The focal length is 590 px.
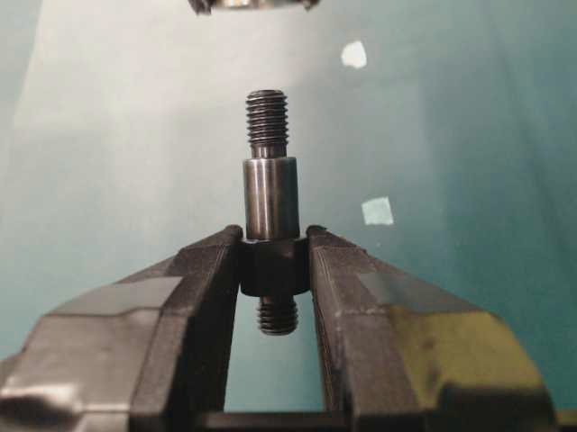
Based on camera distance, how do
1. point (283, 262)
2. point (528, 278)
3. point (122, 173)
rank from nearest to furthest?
1. point (283, 262)
2. point (528, 278)
3. point (122, 173)

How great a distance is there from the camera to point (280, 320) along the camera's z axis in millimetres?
158

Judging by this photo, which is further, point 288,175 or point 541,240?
point 541,240

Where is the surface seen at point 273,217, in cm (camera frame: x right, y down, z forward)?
(-0.3, -0.2, 15.6)

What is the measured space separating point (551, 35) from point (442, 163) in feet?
0.261

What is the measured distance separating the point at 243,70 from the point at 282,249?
16.6 cm

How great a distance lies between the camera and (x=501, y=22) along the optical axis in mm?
271

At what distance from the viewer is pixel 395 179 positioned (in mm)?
253

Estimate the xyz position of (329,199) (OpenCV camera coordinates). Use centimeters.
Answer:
(1.9, -1.1, 25.6)

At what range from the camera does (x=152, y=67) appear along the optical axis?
31.2 centimetres

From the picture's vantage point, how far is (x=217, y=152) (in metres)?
0.280

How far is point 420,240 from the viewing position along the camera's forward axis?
0.238 m

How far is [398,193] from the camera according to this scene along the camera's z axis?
0.819 feet

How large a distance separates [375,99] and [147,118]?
0.115 meters

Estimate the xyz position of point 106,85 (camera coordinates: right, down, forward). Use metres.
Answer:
(-0.096, -0.074, 0.314)

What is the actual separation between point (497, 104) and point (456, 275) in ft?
0.270

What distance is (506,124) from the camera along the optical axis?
9.96 inches

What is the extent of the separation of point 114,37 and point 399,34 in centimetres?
15.8

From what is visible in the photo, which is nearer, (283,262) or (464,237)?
(283,262)

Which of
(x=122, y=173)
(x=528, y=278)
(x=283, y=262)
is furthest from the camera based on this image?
(x=122, y=173)

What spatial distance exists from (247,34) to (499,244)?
0.165 meters

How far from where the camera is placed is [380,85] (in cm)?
27.4

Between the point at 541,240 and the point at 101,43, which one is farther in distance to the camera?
the point at 101,43
